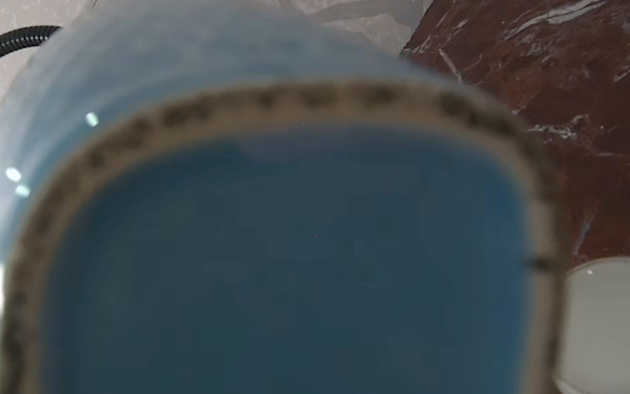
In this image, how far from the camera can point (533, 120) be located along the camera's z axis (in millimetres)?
437

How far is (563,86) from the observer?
42.9cm

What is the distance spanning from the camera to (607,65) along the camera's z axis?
40.7 cm

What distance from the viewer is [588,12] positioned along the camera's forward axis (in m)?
0.444

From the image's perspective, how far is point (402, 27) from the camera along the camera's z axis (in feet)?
2.427

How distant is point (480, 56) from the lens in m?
0.525

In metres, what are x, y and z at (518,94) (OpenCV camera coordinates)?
(0.166, -0.086, 0.464)

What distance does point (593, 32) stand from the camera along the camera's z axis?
16.93 inches

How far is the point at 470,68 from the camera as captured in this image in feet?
1.739

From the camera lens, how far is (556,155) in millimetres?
405
